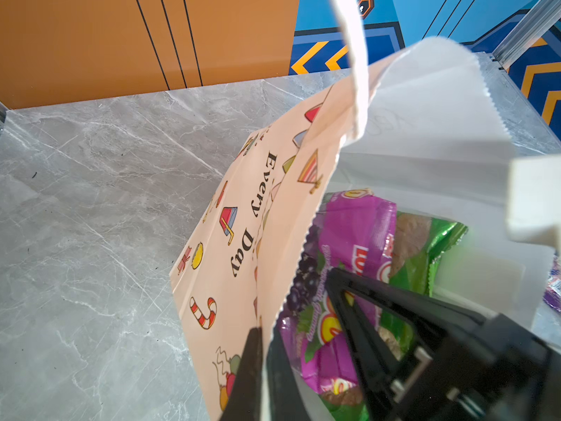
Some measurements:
1. Note to self: check how much farther point <136, 359> is from the camera than point <244, 351>.
[A] 33 cm
[B] 23 cm
B
2. how much deeper in the frame is point <126, 106> than point <135, 357>
[A] 10 cm
[B] 14 cm
[C] 21 cm
B
3. how far away is point <353, 379> from the camera in this shot
[A] 43 cm
[B] 25 cm
[C] 15 cm
C
4. What's the 3D distance point <136, 359> to point <353, 379>?
[A] 56 cm
[B] 31 cm
[C] 17 cm
B
5. From the camera's point of view, how much farther is point <27, 360> than point <443, 244>?
[A] 98 cm
[B] 22 cm
[C] 11 cm
[D] 47 cm
C
